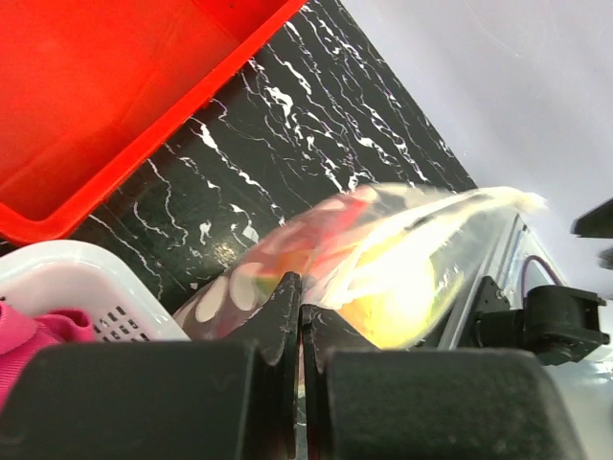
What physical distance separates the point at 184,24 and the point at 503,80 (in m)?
0.496

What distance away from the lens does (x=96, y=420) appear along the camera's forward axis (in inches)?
1.19

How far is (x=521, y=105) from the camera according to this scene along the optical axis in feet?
2.014

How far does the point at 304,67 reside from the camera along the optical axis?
503 mm

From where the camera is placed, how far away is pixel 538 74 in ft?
1.885

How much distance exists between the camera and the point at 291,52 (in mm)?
499

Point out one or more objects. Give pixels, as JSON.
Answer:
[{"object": "bag", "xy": [383, 259]}]

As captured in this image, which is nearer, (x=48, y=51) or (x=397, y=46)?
(x=48, y=51)

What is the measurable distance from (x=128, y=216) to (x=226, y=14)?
10.90 inches

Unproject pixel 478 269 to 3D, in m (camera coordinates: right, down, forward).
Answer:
(0.273, 0.058, 0.596)

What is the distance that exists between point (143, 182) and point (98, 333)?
0.146 metres

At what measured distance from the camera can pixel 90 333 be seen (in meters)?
0.222

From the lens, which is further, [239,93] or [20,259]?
[239,93]

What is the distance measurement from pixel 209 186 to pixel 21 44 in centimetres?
18.9

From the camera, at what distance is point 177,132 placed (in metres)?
0.368

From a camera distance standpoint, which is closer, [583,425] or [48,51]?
[48,51]

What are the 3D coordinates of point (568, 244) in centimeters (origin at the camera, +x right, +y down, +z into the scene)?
(50.6, 2.2, 71.8)

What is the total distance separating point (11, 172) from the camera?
10.93 inches
